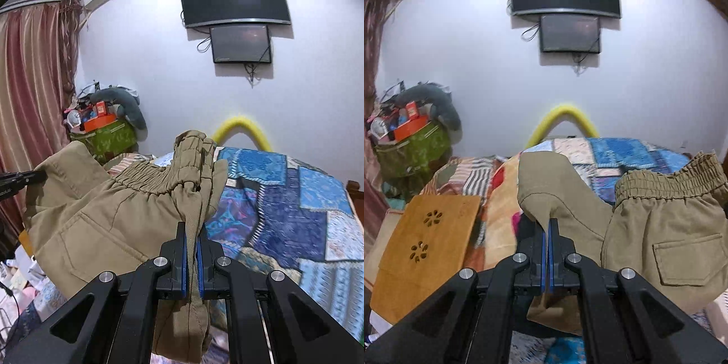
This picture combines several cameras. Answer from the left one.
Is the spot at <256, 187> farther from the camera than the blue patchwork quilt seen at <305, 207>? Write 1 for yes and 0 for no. 1
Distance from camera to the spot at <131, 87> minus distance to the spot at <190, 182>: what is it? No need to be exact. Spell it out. one thousand two hundred forty-six millimetres
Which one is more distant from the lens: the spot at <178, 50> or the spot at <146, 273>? the spot at <178, 50>
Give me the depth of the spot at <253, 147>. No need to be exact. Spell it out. one thousand two hundred forty-nine millimetres
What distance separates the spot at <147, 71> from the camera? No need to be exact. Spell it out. one thousand two hundred forty-two millimetres
